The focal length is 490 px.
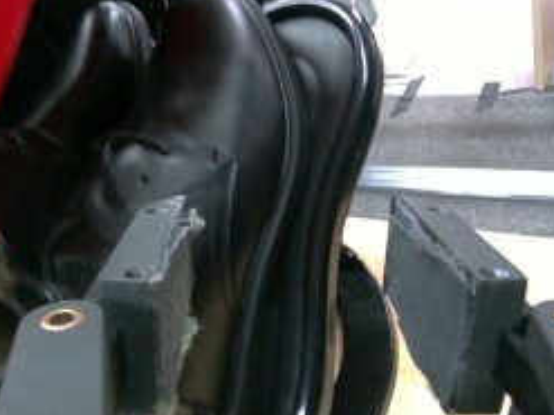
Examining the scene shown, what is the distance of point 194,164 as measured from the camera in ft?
0.77

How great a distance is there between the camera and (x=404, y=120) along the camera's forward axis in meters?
1.59

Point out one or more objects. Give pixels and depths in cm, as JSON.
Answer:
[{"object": "black shoe", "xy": [225, 108], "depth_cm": 26.0}]

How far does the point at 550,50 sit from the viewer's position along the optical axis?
4.674 ft

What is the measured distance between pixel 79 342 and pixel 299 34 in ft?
0.89

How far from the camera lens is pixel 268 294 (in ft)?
0.82

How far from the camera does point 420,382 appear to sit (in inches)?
13.73

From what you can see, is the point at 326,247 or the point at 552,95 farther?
the point at 552,95

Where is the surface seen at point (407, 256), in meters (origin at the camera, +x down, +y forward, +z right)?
(0.010, 0.097, 0.025)

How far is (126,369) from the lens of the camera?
0.242ft

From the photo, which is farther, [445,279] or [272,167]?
[272,167]

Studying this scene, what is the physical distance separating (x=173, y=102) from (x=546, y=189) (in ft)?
3.80

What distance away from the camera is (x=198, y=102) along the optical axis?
0.866 ft

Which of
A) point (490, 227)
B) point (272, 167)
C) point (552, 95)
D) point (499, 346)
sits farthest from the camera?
point (552, 95)

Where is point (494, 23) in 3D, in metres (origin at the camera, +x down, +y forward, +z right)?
(-0.649, 1.754, 0.764)

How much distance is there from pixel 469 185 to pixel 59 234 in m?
1.24

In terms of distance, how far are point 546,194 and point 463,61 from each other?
676mm

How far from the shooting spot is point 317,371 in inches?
9.70
